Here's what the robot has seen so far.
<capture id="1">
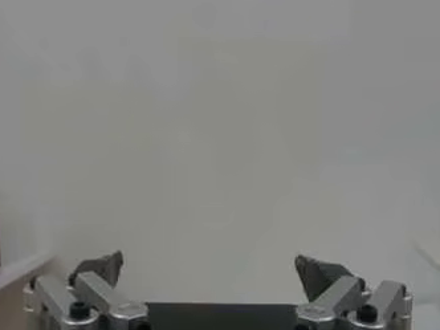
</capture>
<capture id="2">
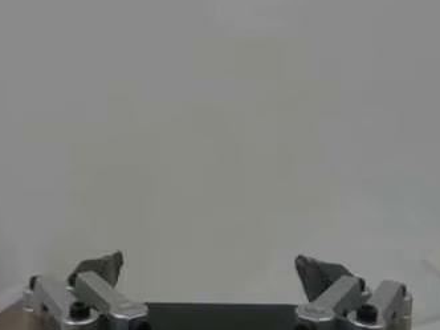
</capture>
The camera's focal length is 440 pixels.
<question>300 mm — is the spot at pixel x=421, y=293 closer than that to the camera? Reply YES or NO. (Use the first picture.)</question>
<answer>NO</answer>
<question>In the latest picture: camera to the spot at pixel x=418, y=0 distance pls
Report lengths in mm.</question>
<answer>The estimated depth of the spot at pixel x=418, y=0 from the camera is 674 mm.</answer>
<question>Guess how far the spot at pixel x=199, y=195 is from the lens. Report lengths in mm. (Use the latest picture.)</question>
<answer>The z-distance from the camera to the spot at pixel x=199, y=195 is 723 mm.</answer>
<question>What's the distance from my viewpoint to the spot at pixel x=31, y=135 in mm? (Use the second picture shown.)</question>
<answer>The spot at pixel x=31, y=135 lies at roughly 758 mm from the camera.</answer>
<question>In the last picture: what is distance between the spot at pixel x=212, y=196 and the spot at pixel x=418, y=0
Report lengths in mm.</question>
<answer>Measured in 3D, the distance from the spot at pixel x=212, y=196 to the spot at pixel x=418, y=0 is 439 mm.</answer>
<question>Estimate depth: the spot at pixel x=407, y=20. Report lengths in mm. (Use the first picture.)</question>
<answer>Looking through the camera, the spot at pixel x=407, y=20 is about 700 mm away.</answer>
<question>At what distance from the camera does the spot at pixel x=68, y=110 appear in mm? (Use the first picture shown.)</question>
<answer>Seen from the camera, the spot at pixel x=68, y=110 lies at a depth of 792 mm.</answer>
